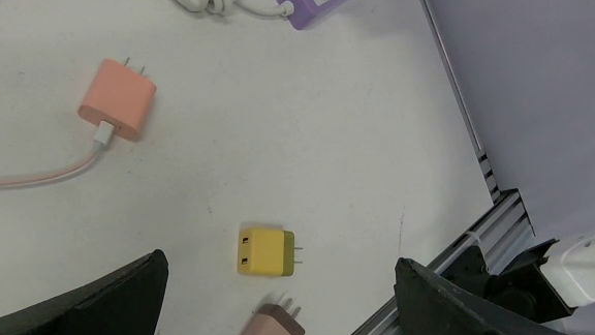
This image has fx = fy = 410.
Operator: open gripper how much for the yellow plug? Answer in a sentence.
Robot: I'd say 2.0 inches.
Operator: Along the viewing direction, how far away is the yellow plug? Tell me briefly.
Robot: About 13.9 inches.
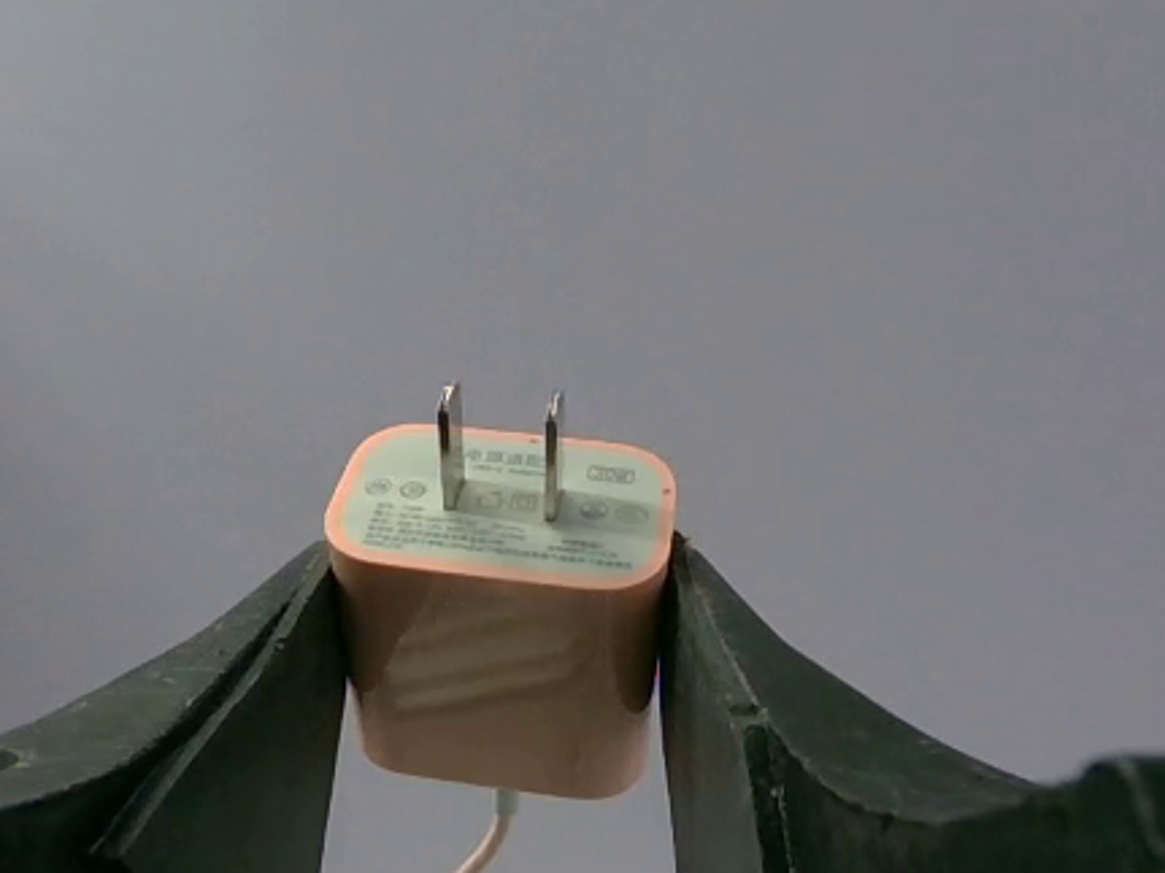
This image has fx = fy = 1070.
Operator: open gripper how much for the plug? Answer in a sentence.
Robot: I'd say 1.5 inches.
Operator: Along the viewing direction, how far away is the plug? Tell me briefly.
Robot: About 4.8 inches.
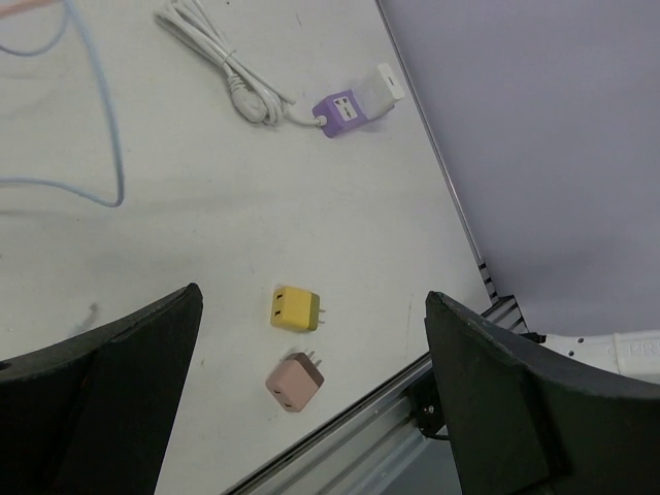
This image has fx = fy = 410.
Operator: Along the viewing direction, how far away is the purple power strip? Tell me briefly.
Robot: About 22.1 inches.
